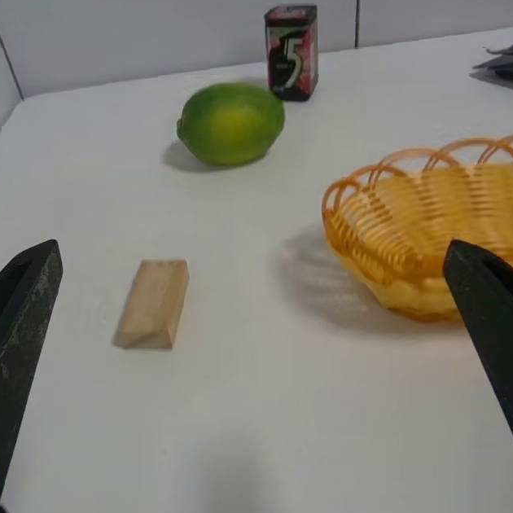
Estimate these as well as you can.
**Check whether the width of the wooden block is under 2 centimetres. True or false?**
False

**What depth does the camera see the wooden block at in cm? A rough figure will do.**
31

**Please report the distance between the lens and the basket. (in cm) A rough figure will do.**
32

